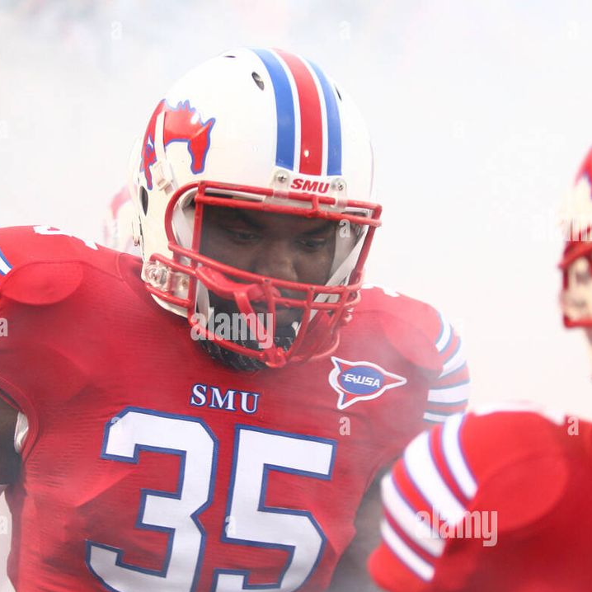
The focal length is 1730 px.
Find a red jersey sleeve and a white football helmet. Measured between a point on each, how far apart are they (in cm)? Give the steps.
Red jersey sleeve: pixel (470, 525), depth ≈ 135.2 cm
White football helmet: pixel (263, 170), depth ≈ 172.6 cm
Gap in the image plane ≈ 35.6 cm
Depth gap = 172.6 − 135.2 = 37.4 cm
Total distance = √(gap in the image plane² + depth gap²) = √(35.6² + 37.4²) = 51.6 cm
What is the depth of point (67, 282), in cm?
174.6
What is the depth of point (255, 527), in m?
1.732
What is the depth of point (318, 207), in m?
1.717
